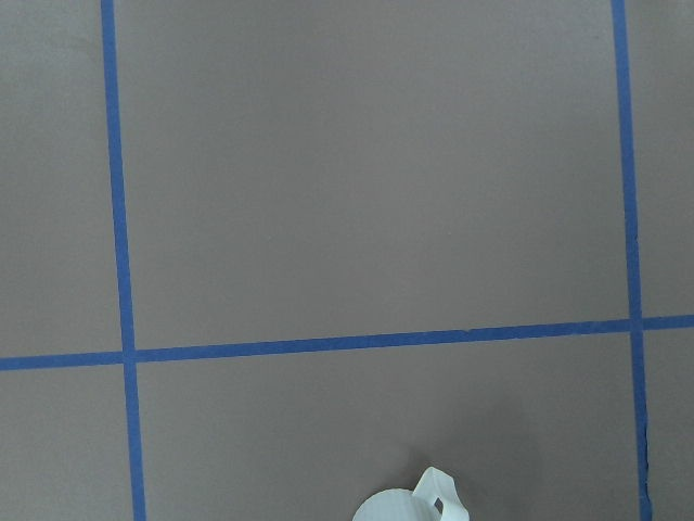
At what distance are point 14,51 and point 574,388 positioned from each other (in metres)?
0.51

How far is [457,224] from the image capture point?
1.296 feet

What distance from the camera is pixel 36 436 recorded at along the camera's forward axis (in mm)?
397

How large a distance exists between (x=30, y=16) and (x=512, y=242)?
418mm

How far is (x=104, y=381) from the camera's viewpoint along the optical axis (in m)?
0.40

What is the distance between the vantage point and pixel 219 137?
0.39 metres

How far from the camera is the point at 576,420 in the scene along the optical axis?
0.40 m

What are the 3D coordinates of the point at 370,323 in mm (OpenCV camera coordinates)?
(18, 47, 396)

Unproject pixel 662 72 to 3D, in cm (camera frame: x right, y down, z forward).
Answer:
(24.7, -15.0, 39.4)

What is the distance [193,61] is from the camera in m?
0.39

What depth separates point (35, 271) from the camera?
39.6 centimetres

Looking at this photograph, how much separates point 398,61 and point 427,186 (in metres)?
0.10

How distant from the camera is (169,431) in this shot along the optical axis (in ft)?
1.30

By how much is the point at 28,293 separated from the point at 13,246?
3.9cm

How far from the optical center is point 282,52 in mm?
394

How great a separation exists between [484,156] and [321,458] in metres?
0.27

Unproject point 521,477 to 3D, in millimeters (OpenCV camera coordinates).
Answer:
(137, 168, 397)

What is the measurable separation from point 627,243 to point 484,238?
0.11m
